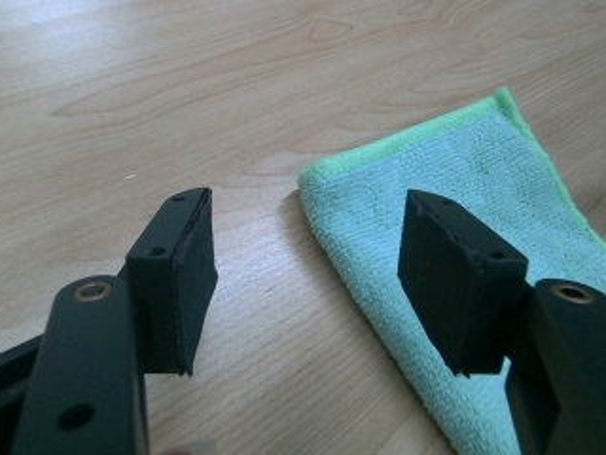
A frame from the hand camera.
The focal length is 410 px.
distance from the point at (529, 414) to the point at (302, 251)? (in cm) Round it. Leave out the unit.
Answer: 9
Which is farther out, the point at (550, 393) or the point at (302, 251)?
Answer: point at (302, 251)
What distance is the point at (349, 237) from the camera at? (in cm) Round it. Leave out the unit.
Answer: 14
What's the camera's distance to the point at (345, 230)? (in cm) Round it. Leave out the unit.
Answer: 15
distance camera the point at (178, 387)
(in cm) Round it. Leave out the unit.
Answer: 12
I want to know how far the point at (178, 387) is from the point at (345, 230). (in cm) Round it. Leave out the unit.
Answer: 7
